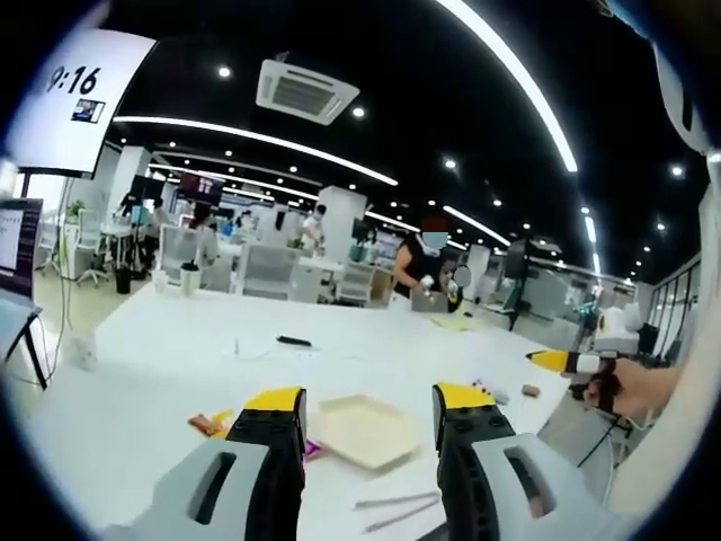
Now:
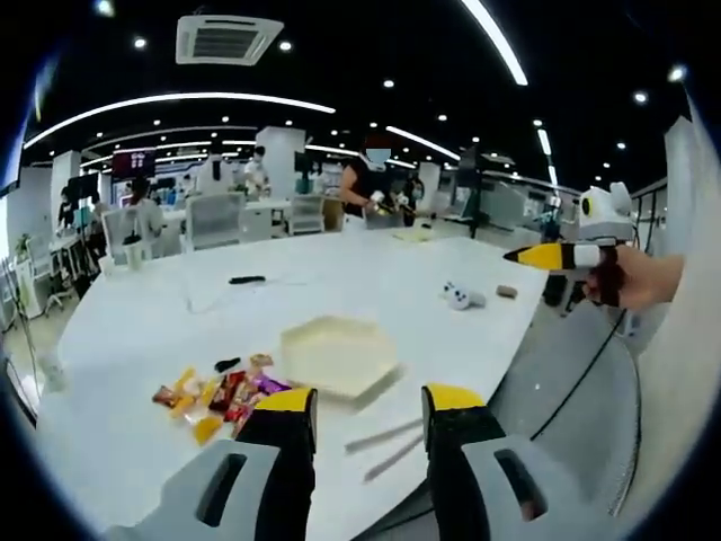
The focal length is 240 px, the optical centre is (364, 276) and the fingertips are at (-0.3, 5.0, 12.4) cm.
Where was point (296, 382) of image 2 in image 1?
[325, 443]
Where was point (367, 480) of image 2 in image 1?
[369, 530]
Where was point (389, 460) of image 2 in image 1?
[394, 518]
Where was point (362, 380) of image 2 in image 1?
[382, 455]
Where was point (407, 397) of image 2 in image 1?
[420, 474]
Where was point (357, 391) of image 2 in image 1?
[376, 463]
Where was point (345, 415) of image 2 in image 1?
[361, 480]
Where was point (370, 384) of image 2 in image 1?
[388, 460]
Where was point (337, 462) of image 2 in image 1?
[347, 513]
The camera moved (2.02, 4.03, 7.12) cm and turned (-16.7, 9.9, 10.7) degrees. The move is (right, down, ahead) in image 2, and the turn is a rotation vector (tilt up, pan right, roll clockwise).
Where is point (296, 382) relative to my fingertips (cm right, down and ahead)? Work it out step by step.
Match in image 1: (325, 443)
Lens distortion: too large to triangulate
Depth by eye ≈ 31.9 cm
Right of the camera ≈ -10.0 cm
Down from the camera ≈ 15.7 cm
Offset = (right, down, depth) − fingertips = (-10.0, 15.7, 31.9) − (-0.3, 5.0, 12.4) = (-9.7, 10.7, 19.5) cm
Would closing now pinch that exact spot? no
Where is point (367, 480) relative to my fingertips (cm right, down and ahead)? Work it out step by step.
Match in image 1: (369, 530)
Lens distortion: too large to triangulate
Depth by eye ≈ 20.5 cm
Right of the camera ≈ 0.3 cm
Down from the camera ≈ 24.0 cm
Offset = (right, down, depth) − fingertips = (0.3, 24.0, 20.5) − (-0.3, 5.0, 12.4) = (0.6, 19.0, 8.1) cm
Would closing now pinch that exact spot? no
